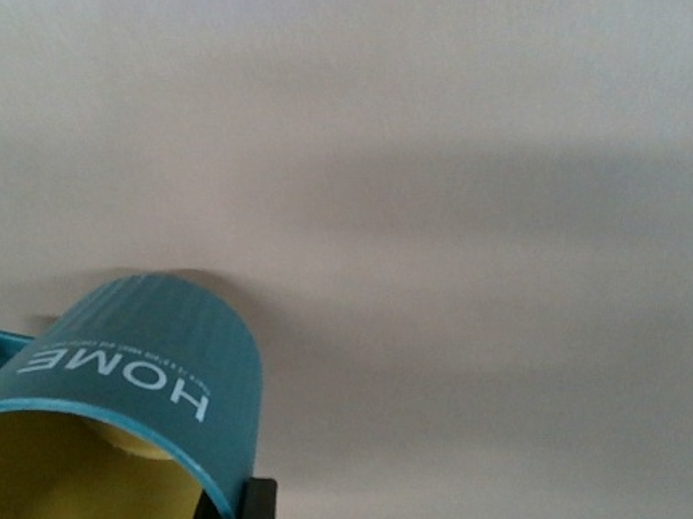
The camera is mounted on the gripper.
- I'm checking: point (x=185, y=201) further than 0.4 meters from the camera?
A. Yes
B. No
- B
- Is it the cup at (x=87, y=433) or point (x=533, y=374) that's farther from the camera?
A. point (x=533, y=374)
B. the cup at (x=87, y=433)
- A
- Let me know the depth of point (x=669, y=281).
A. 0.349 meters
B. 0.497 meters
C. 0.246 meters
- C
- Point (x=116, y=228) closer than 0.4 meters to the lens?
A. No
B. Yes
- B
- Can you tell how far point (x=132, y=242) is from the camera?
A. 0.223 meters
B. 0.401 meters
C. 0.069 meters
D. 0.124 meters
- A
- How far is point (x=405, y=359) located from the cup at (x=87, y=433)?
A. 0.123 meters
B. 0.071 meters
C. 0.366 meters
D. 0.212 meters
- A
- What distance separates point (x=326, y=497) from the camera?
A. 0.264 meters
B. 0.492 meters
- A
